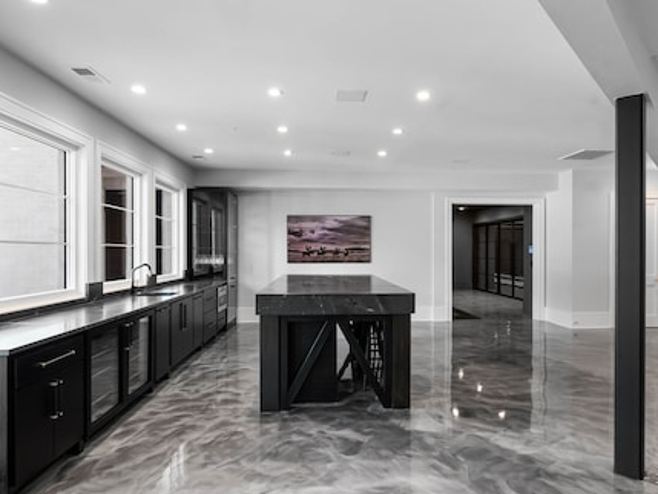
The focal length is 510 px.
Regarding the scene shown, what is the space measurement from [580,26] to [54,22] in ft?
9.44

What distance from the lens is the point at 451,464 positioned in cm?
290

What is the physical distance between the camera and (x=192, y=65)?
3.76 m

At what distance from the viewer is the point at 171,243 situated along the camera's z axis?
24.6 ft

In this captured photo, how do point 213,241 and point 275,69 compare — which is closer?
point 275,69

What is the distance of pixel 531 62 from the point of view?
3582mm

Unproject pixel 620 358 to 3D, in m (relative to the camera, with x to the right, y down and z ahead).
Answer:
(1.68, 0.64, 2.83)

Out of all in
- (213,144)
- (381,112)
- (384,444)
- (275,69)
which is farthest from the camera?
(213,144)

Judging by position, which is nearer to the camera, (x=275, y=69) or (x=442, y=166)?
(x=275, y=69)

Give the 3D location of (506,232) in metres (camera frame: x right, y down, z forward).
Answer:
(4.72, -0.38, 13.22)

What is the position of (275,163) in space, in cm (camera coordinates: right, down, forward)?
(-80, -126, 776)

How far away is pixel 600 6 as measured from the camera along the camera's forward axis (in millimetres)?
2037

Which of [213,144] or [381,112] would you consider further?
[213,144]

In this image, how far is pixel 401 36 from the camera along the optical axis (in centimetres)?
321

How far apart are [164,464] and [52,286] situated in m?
2.11

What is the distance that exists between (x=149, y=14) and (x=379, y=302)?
7.76 ft

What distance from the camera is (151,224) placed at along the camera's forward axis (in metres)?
6.15

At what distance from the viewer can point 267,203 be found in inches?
358

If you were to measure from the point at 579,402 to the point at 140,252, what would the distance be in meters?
4.85

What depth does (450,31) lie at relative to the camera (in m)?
3.12

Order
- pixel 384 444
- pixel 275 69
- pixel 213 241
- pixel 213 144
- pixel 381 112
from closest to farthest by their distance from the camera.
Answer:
1. pixel 384 444
2. pixel 275 69
3. pixel 381 112
4. pixel 213 144
5. pixel 213 241

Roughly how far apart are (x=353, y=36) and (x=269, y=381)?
259 cm

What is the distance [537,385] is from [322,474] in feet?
8.88
